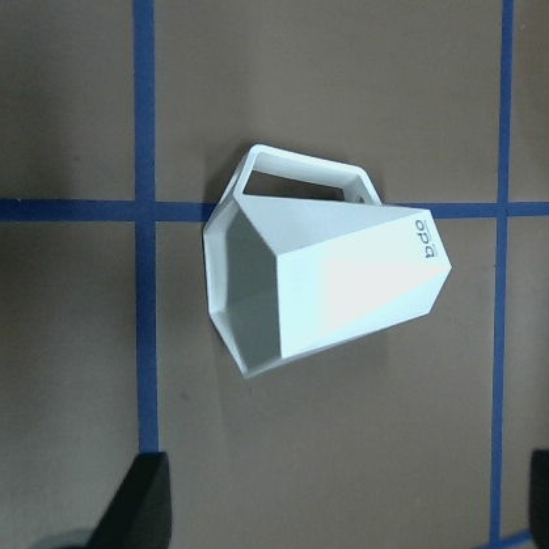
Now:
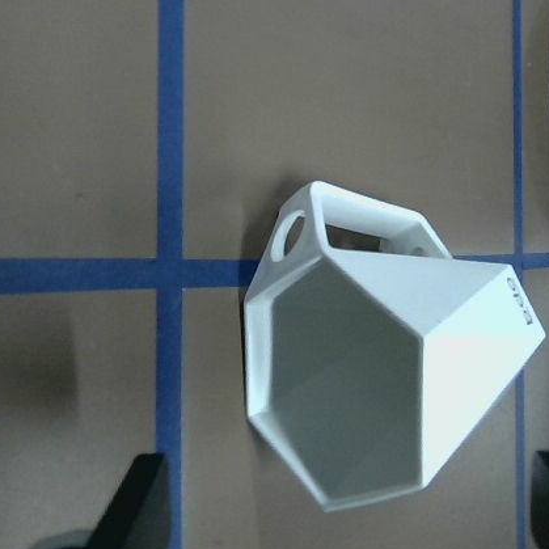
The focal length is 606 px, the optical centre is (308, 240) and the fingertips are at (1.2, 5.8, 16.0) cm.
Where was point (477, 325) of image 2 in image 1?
[354, 253]
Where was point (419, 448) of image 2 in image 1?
[279, 333]
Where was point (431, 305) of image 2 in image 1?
[305, 236]
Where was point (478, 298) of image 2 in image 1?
[365, 233]
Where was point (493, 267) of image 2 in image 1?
[407, 211]
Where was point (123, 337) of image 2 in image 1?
[110, 254]
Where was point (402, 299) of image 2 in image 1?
[279, 230]
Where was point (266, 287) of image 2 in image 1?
[212, 222]
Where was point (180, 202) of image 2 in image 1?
[152, 160]
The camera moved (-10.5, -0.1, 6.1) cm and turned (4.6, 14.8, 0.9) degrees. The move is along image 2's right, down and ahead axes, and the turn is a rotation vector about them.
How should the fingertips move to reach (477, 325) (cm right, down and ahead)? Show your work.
Same point in image 1: (354, 253)
Lens distortion: small
Without the rotation = (354, 253) rotated by (-4.6, -14.8, -0.9) degrees = (196, 303)
Shift in x = 196 − 477 = -281 px
Pixels from centre = 196 − 308 = -112 px
Depth = (focal length × move right − pixels from centre × move ahead) ÷ shift = (606 × (-10.5) − (-112) × 6.1) ÷ (-281) = (-6363 − (-683.2)) ÷ (-281) = -5679.8 ÷ (-281) = 20.2 cm
Right of the camera = (x − centre x) × depth ÷ focal length = (477 − 308) × 20.2 ÷ 606 = 5.6 cm
Down from the camera = (y − centre y) × depth ÷ focal length = (325 − 240) × 20.2 ÷ 606 = 2.8 cm
From the fingertips = (right, down, depth) − fingertips = (5.6, 2.8, 20.2) − (1.2, 5.8, 16.0) = (4.4, -3.0, 4.2) cm
Is that point where the fingertips would close? no
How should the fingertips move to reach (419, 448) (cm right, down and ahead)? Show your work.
Same point in image 1: (279, 333)
Lens distortion: small
Without the rotation = (279, 333) rotated by (-4.6, -14.8, -0.9) degrees = (117, 391)
Shift in x = 117 − 419 = -302 px
Pixels from centre = 117 − 308 = -191 px
Depth = (focal length × move right − pixels from centre × move ahead) ÷ shift = (606 × (-10.5) − (-191) × 6.1) ÷ (-302) = (-6363 − (-1165.1)) ÷ (-302) = -5197.9 ÷ (-302) = 17.2 cm
Right of the camera = (x − centre x) × depth ÷ focal length = (419 − 308) × 17.2 ÷ 606 = 3.2 cm
Down from the camera = (y − centre y) × depth ÷ focal length = (448 − 240) × 17.2 ÷ 606 = 5.9 cm
From the fingertips = (right, down, depth) − fingertips = (3.2, 5.9, 17.2) − (1.2, 5.8, 16.0) = (2.0, 0.1, 1.2) cm
Is that point where the fingertips would close? maybe
